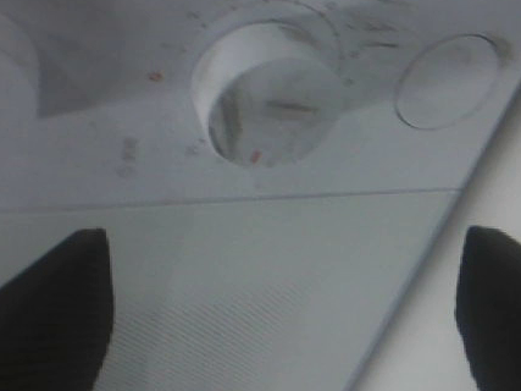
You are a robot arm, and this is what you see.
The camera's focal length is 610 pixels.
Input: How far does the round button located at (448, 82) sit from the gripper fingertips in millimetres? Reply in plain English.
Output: Straight-line range from the fingertips to the round button located at (448, 82): 96 mm.
